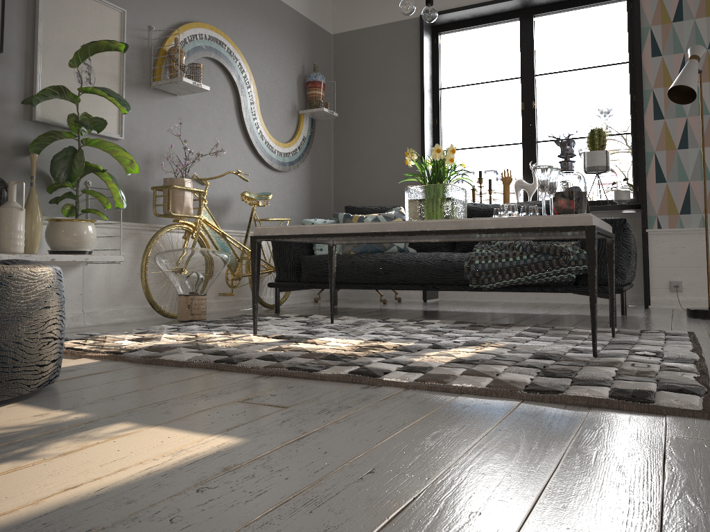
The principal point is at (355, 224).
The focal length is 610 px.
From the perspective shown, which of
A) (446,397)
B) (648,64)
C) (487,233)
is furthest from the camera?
(648,64)

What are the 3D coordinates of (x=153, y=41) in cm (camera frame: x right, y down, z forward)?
(-131, -118, 398)

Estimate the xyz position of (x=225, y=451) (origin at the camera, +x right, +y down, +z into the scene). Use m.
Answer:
(-0.23, 0.41, 1.10)

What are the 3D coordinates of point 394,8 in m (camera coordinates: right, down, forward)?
(0.37, -2.04, 5.80)

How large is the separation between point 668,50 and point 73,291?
4493 millimetres

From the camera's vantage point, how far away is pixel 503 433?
3.98 feet

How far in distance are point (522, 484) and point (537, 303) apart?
4535mm

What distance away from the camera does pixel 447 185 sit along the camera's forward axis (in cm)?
263

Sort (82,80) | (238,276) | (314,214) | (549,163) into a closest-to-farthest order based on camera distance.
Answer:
(82,80), (238,276), (314,214), (549,163)

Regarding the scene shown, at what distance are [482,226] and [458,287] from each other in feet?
4.53

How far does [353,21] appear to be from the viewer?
6.00 meters

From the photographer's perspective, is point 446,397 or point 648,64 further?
point 648,64

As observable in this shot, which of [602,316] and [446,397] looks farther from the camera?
[602,316]

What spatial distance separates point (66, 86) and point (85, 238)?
889mm

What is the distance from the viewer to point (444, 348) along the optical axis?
2.31 meters

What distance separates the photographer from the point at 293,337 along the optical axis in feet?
8.71

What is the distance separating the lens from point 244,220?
4755mm

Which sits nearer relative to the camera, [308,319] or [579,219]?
[579,219]

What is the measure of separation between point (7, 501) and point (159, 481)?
0.21m

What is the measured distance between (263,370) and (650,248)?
148 inches

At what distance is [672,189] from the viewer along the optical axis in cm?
462

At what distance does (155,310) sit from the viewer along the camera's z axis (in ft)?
12.0

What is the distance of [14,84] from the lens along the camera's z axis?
312 cm
